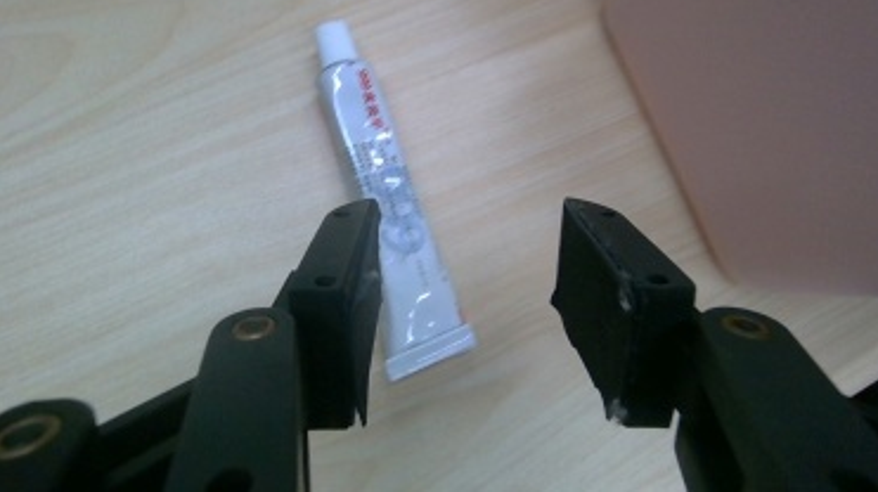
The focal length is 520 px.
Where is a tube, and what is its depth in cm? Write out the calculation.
Pixel: (386, 183)
Edge pixels: (361, 58), (432, 362)
Apparent size = sqrt((432 - 361)^2 + (362 - 58)^2) = 312 px
Physical size: about 11.0 cm
Distance = focal length * physical size / apparent size = 520 * 11.0 / 312 = 18.3 cm
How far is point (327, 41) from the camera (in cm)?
18.5
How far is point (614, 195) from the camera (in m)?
0.213
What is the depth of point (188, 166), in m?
0.185
